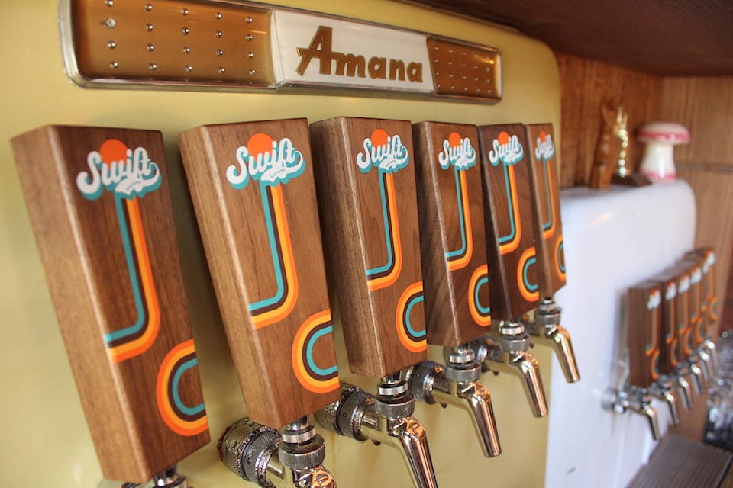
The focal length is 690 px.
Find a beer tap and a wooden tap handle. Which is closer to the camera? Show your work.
Beer tap: pixel (453, 273), depth ≈ 49.1 cm
Wooden tap handle: pixel (116, 290), depth ≈ 34.9 cm
Compare the depths: 34.9 < 49.1
Answer: wooden tap handle
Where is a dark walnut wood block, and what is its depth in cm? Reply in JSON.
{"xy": [266, 261], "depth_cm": 39.2}
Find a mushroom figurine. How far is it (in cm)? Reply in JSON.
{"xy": [661, 149], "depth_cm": 105.1}
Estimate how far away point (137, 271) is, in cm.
35.8
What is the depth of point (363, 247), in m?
0.431
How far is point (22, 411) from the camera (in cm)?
37.7
